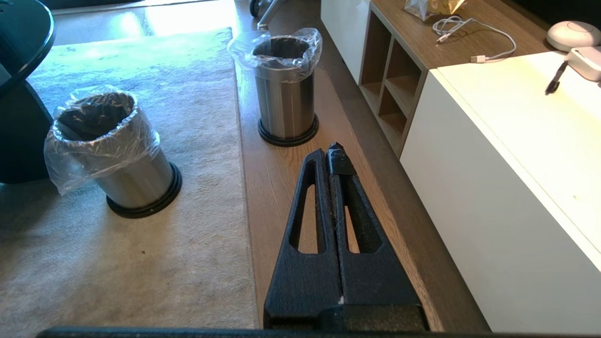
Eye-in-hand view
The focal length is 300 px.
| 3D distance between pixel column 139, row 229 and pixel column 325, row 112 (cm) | 77 |
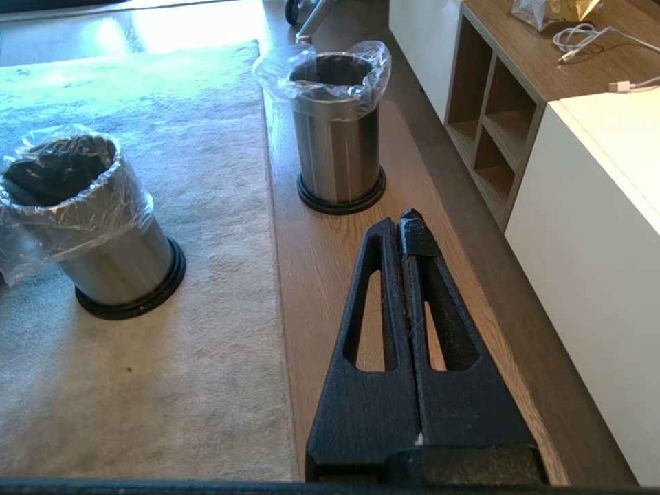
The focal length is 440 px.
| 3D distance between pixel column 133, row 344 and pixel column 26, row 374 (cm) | 20 |
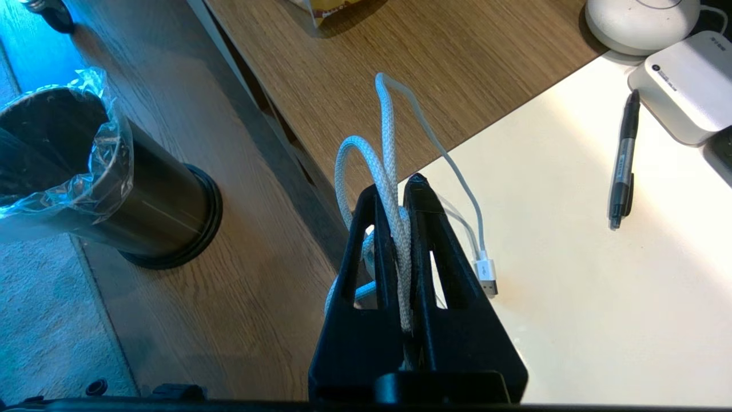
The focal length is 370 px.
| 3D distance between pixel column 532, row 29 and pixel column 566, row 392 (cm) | 35 |
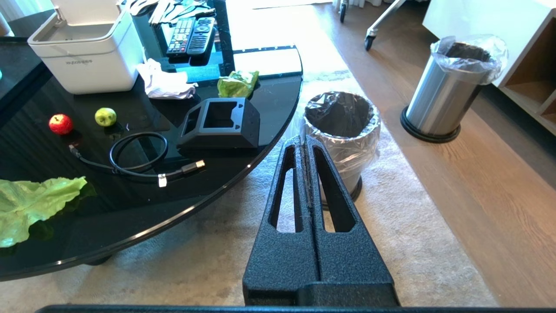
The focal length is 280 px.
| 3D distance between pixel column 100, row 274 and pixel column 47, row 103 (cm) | 48 |
